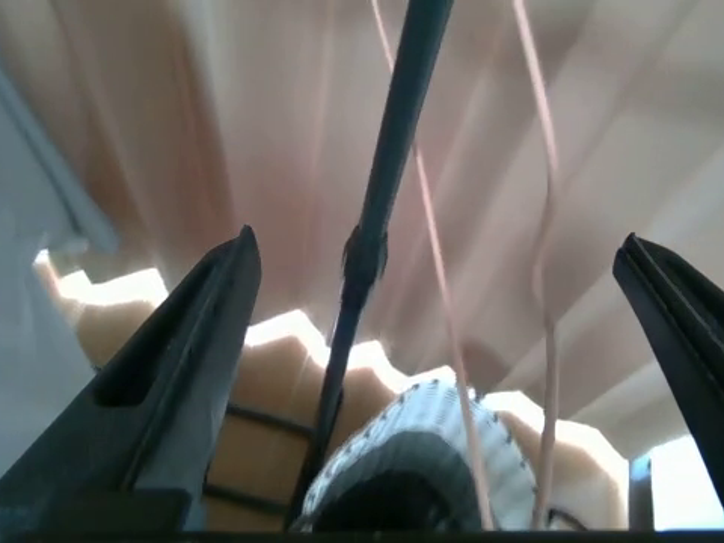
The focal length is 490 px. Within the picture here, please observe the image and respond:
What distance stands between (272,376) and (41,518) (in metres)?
0.987

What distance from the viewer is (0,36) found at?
546 millimetres

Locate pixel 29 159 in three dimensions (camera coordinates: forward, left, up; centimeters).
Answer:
(64.1, 40.9, 13.9)

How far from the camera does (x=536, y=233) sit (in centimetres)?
66.5

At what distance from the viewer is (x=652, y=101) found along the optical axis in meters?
0.461

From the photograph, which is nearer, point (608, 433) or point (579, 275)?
point (579, 275)

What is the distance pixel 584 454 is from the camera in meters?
1.104

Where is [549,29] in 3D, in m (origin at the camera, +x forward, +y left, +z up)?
(0.422, -0.167, 0.216)

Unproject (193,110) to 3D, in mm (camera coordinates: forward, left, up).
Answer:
(587, 193, 186)

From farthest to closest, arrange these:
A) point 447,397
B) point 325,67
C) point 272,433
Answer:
point 272,433, point 447,397, point 325,67

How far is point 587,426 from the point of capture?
1.108 meters

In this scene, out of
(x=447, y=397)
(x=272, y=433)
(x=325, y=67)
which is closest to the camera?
(x=325, y=67)

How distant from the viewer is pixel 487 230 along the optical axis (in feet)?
2.225

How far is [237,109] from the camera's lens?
1.860 ft

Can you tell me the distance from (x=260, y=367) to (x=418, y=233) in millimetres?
507

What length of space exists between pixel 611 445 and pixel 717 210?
0.747 metres

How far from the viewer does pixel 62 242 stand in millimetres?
756

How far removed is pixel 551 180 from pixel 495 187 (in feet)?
0.226

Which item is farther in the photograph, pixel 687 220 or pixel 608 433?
pixel 608 433

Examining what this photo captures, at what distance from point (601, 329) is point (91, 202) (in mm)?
826

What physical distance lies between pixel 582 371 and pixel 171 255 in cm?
80.8

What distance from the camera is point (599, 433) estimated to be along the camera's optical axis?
111.3cm

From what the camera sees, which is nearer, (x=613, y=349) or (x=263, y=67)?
(x=263, y=67)
